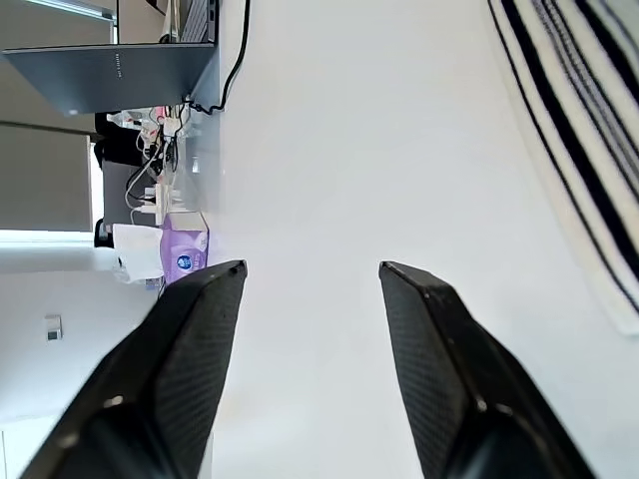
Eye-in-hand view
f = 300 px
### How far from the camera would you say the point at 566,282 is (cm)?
Around 10 centimetres.

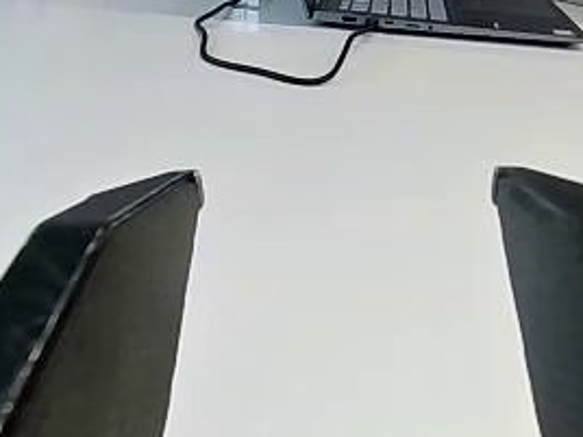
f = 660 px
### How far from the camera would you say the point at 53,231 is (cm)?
Around 8 centimetres.

